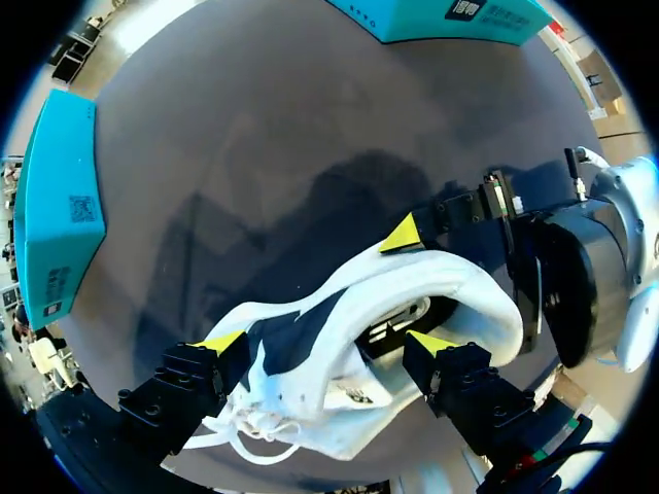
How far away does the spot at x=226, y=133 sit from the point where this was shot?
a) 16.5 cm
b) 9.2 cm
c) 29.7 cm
a
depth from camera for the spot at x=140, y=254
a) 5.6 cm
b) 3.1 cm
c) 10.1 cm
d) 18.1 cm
d
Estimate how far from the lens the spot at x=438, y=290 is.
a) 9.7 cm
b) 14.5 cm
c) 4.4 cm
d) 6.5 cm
a
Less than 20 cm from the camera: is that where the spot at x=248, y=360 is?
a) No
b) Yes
b
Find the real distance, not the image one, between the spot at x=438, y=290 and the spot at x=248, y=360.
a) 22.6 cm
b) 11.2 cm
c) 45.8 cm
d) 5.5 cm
b
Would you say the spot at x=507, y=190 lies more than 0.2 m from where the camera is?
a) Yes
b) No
b
